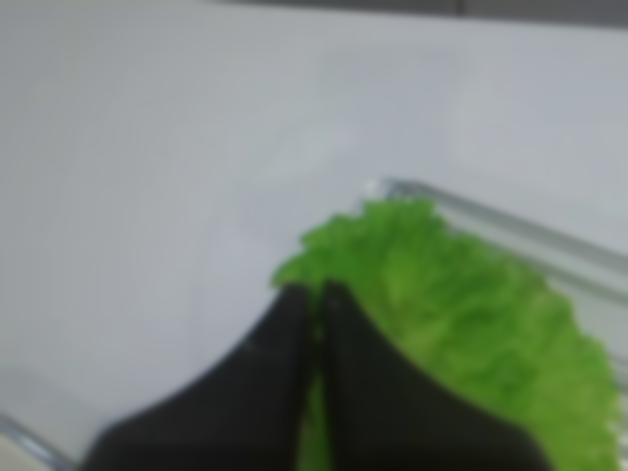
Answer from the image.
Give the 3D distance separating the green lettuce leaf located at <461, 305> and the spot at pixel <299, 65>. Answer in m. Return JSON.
{"result_m": 0.220}
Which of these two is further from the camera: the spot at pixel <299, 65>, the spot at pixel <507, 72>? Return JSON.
{"result": "spot at pixel <299, 65>"}
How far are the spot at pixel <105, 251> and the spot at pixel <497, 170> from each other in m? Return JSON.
{"result_m": 0.230}
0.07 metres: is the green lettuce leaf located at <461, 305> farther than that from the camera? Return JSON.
{"result": true}
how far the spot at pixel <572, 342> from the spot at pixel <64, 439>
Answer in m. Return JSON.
{"result_m": 0.236}
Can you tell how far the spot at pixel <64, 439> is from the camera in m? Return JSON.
{"result_m": 0.240}
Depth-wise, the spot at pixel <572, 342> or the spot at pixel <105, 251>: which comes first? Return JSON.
{"result": "spot at pixel <572, 342>"}
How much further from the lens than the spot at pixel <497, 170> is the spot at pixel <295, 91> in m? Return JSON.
{"result_m": 0.064}
